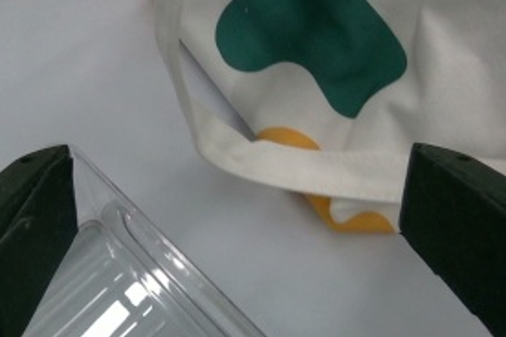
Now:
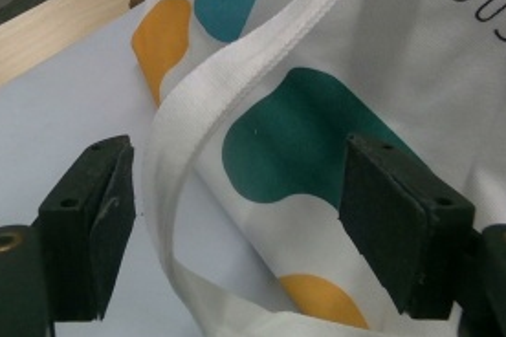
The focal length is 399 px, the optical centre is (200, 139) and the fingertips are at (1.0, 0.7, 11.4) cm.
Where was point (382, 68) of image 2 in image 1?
out of view
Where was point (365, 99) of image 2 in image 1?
out of view
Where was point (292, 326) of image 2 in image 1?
[266, 150]
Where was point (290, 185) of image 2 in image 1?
[273, 55]
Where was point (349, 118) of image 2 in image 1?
out of view
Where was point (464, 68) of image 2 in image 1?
out of view
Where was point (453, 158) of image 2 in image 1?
[407, 13]
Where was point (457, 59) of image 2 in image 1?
out of view
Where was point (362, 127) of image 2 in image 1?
out of view
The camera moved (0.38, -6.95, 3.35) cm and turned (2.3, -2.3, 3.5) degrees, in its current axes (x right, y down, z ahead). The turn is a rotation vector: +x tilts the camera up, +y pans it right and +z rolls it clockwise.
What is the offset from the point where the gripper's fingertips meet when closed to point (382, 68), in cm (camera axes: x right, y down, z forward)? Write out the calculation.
Same point in image 1: out of view, so can't triangulate
Depth by eye ≈ 16.5 cm
Right of the camera = (x - centre x) * depth / focal length = (382 - 200) * 16.5 / 399 = 7.5 cm
Down from the camera = (y - centre y) * depth / focal length = (68 - 139) * 16.5 / 399 = -2.9 cm
From the fingertips = (right, down, depth) - fingertips = (7.5, -2.9, 16.5) - (1.0, 0.7, 11.4) = (6.5, -3.6, 5.1) cm
If I closed now, would that point be between the fingertips? no
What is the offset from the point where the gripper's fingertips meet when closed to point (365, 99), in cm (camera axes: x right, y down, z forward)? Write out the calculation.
Same point in image 1: out of view, so can't triangulate
Depth by eye ≈ 17.4 cm
Right of the camera = (x - centre x) * depth / focal length = (365 - 200) * 17.4 / 399 = 7.2 cm
Down from the camera = (y - centre y) * depth / focal length = (99 - 139) * 17.4 / 399 = -1.7 cm
From the fingertips = (right, down, depth) - fingertips = (7.2, -1.7, 17.4) - (1.0, 0.7, 11.4) = (6.2, -2.4, 6.0) cm
If I closed now, would that point be between the fingertips? no
